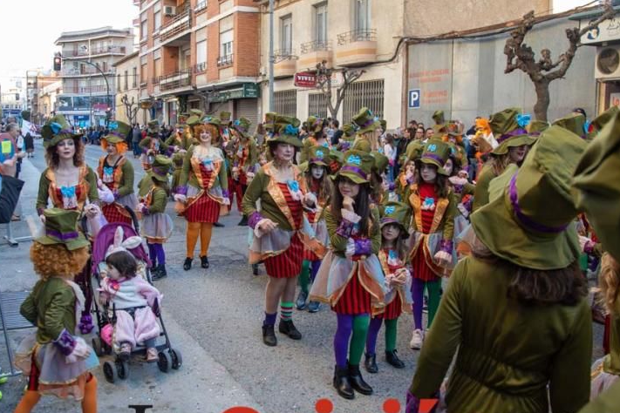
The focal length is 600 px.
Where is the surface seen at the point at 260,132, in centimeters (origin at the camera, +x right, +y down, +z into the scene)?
(-131, -193, 1566)

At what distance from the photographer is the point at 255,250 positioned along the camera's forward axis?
238 inches

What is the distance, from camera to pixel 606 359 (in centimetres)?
302

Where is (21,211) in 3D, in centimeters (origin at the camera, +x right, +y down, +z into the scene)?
(-663, 11, 1344)

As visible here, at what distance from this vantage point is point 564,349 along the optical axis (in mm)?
2591

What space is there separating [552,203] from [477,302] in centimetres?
56

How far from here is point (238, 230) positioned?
1176cm

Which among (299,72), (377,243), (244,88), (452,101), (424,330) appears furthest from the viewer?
(244,88)

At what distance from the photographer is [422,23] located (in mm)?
21756

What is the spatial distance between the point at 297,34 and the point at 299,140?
22.4 metres

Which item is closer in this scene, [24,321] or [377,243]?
[377,243]

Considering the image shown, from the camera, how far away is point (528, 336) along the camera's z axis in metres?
2.53

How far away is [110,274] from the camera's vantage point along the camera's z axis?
5.18 metres

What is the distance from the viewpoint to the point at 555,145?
2.30m

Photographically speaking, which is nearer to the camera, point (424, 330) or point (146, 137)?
point (424, 330)

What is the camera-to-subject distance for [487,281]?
2585 millimetres

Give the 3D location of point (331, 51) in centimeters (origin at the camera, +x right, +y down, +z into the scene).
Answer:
(88, -636, 2472)

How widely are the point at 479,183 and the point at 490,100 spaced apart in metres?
14.0

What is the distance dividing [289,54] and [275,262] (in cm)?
2415

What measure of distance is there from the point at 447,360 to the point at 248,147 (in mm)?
10281

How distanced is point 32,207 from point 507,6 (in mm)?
18632

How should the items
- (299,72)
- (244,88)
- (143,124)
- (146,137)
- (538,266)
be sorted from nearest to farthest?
(538,266), (146,137), (299,72), (244,88), (143,124)

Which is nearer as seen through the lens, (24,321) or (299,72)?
(24,321)
